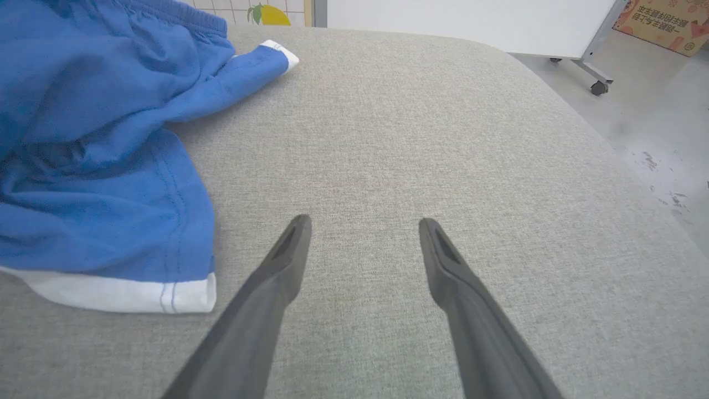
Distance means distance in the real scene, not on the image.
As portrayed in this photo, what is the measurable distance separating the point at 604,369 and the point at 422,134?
0.578ft

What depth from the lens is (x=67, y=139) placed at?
132 millimetres

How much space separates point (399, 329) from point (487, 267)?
0.064 metres

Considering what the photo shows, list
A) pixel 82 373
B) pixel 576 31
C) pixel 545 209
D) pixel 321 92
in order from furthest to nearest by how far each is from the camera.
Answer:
pixel 576 31
pixel 321 92
pixel 545 209
pixel 82 373

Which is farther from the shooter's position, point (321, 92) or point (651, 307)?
point (321, 92)

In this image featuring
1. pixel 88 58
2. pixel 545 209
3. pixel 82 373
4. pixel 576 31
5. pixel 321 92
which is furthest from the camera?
pixel 576 31

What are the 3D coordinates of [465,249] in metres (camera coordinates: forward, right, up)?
(0.161, 0.064, -0.030)

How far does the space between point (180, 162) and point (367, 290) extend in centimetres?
13.2

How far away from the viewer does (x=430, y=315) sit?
0.137 m

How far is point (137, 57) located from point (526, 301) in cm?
27.5

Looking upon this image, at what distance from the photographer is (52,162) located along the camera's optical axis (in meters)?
0.135

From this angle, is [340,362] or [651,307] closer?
[340,362]

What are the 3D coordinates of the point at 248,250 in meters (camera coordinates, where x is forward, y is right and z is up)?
(0.145, -0.057, -0.028)

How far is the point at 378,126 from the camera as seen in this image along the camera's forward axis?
0.712 feet

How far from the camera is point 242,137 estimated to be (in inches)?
7.56

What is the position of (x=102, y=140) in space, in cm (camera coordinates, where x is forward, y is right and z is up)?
(14.4, -13.7, 3.2)

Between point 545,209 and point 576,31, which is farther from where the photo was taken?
point 576,31

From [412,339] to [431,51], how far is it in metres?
0.328

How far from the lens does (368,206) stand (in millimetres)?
170

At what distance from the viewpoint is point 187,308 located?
4.76 inches

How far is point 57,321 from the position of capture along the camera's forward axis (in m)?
0.118

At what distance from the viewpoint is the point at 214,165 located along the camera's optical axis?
0.571ft

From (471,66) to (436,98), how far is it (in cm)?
10.5
